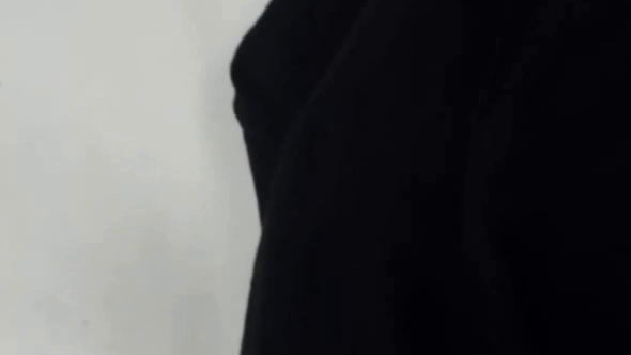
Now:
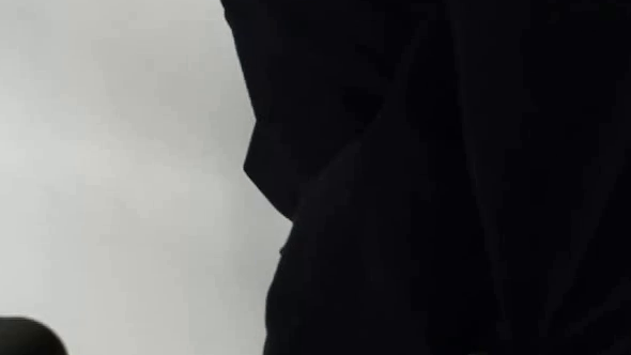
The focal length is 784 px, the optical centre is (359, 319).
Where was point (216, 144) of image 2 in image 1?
[103, 309]
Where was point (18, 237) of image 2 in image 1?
out of view
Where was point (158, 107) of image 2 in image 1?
[20, 255]
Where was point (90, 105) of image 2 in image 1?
out of view
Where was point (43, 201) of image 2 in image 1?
out of view
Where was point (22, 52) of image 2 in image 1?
out of view
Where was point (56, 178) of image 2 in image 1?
out of view
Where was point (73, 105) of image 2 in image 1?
out of view
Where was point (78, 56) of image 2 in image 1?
out of view
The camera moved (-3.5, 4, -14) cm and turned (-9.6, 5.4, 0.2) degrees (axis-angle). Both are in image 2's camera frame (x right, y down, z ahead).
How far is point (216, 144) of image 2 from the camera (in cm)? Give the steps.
Same point in image 1: (103, 309)
Lens distortion: small
With the camera's turn undone = (103, 309) rotated by (9.6, -5.4, -0.2) degrees = (13, 174)
Parallax in x = 13 − 216 = -203 px
Pixels from centre = 13 − 359 = -346 px
Depth = (focal length × move right − pixels from centre × move ahead) / parallax = (784 × (-3.5) − (-346) × (-14)) / (-203) = (-2744 − 4844) / (-203) = -7588 / (-203) = 37.4 cm
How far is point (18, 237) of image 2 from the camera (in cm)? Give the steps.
Same point in image 1: out of view, so can't triangulate
Estimated depth ≈ 40.5 cm
